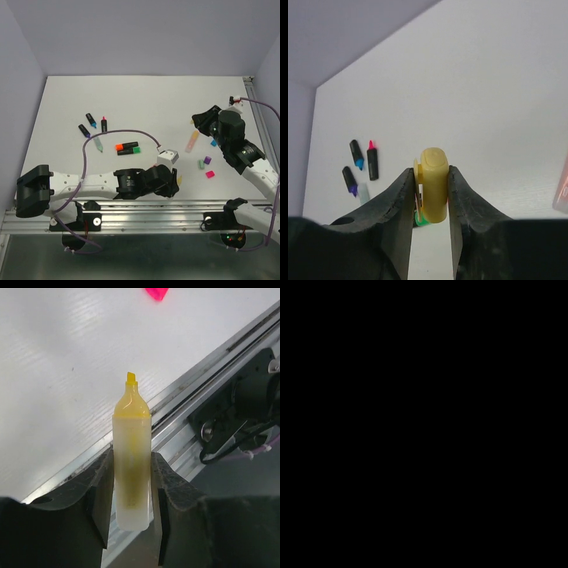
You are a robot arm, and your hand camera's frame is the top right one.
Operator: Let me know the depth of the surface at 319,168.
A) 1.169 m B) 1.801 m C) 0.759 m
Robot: C
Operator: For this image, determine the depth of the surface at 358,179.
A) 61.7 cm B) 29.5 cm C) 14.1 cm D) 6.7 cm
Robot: A
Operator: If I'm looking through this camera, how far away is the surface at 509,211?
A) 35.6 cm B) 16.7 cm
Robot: A
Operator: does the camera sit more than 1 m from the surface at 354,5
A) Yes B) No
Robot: B
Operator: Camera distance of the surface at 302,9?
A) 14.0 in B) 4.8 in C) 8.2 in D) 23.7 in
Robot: D
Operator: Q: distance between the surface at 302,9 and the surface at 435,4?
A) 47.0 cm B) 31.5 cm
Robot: B
